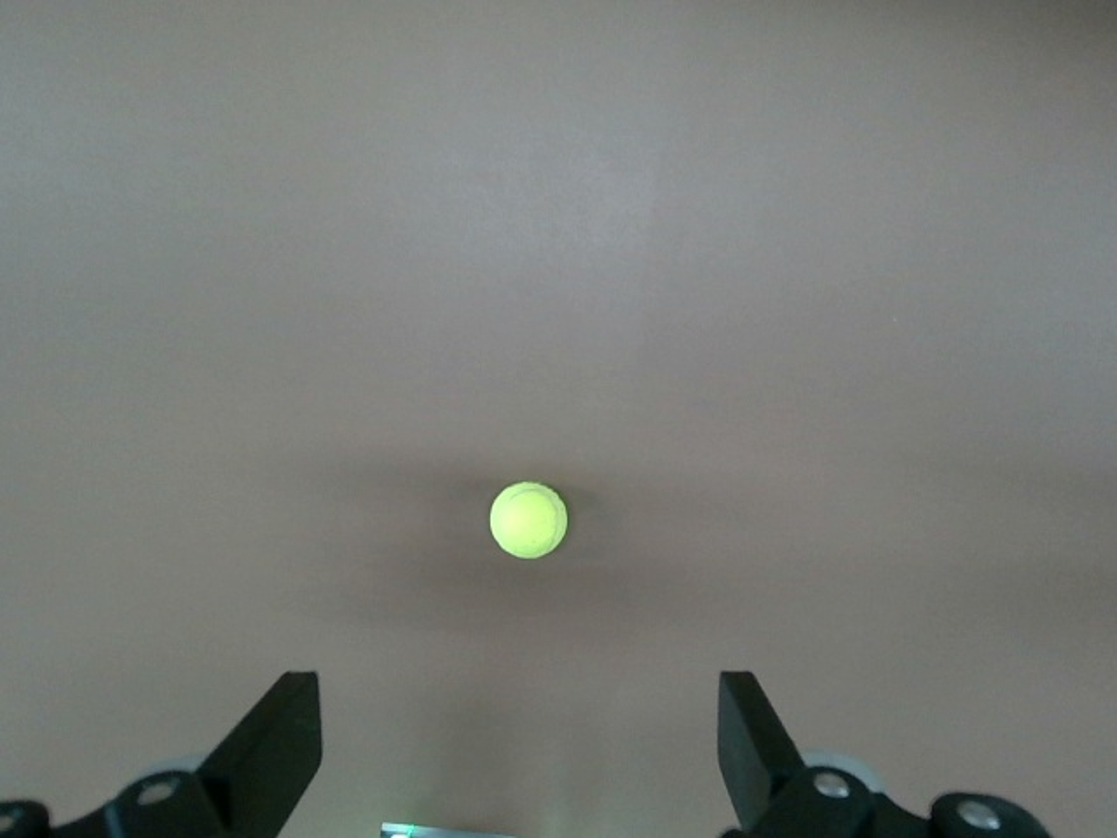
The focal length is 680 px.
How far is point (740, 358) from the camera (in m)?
0.588
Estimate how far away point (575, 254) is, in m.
0.572
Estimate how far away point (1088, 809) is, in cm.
66.7
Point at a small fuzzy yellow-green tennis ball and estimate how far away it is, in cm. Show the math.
Position in the image: (529, 510)
Endpoints: (491, 520), (566, 520)
Span in pixels = 566 - 491 = 75 px
Real span ≈ 6.3 cm
Distance from the camera = focal length × real span / span in pixels = 680 × 6.3 / 75 = 57.1 cm
